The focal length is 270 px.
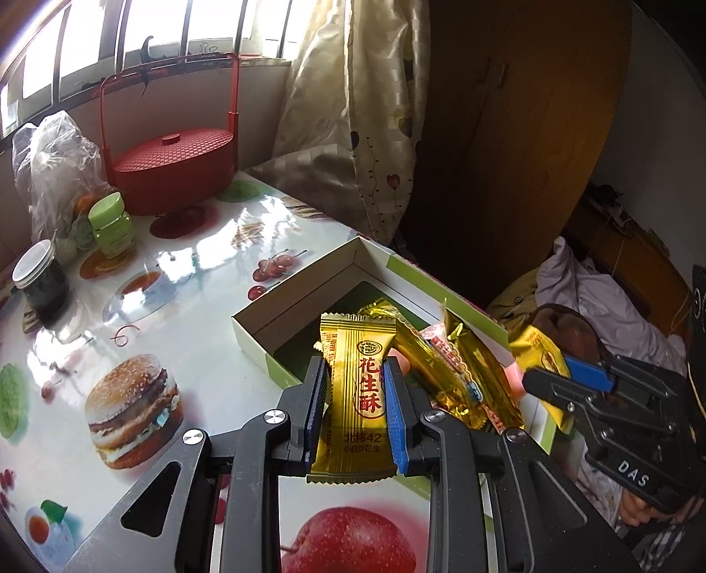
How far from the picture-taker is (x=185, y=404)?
15.4 cm

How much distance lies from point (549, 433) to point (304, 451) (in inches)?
7.94

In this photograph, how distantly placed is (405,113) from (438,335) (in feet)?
1.808

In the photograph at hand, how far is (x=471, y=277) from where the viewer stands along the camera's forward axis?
0.959 m

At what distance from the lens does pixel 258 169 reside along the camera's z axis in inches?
23.06

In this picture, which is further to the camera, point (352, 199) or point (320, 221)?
point (352, 199)

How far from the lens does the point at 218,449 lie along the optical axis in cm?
6.5

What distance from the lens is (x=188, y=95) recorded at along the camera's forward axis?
36.3cm

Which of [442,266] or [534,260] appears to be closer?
[534,260]

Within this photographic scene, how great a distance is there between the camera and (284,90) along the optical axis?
21.47 inches

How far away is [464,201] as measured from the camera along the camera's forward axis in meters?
0.818

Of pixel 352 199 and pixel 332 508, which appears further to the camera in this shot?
pixel 352 199

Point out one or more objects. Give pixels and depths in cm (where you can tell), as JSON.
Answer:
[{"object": "green jar", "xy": [110, 225]}, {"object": "red lidded basket", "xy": [172, 172], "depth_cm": 27.0}, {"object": "gold snack packet", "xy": [355, 397], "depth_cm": 10.3}, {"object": "clear plastic bag", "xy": [53, 163]}, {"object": "open white box", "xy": [309, 287], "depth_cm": 23.4}, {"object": "dark jar", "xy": [40, 282]}]

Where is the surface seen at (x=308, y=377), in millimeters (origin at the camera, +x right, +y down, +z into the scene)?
(-16, 32, 101)

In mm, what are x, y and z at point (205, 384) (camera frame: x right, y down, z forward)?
(-105, 64, 169)

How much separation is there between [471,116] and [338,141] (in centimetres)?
44.3

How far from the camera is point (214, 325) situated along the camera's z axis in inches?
8.01

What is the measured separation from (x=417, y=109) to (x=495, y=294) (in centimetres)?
72.0
